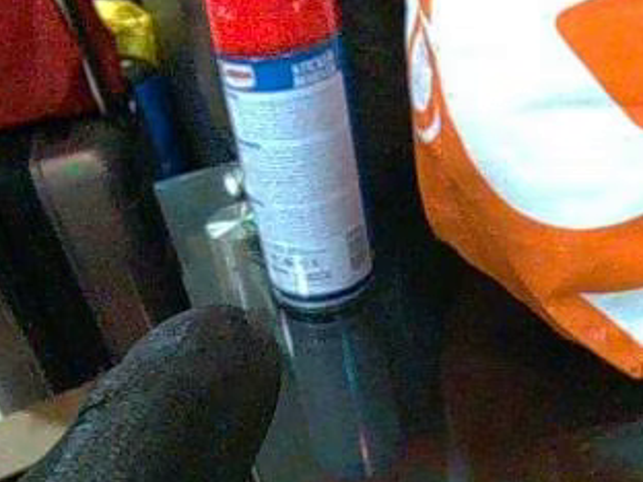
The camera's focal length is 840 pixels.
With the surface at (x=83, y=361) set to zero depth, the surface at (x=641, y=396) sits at -586 millimetres.
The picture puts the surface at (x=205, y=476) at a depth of 78 millimetres.
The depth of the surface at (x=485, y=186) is 331 millimetres.
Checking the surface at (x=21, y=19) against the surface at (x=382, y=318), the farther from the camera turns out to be the surface at (x=21, y=19).
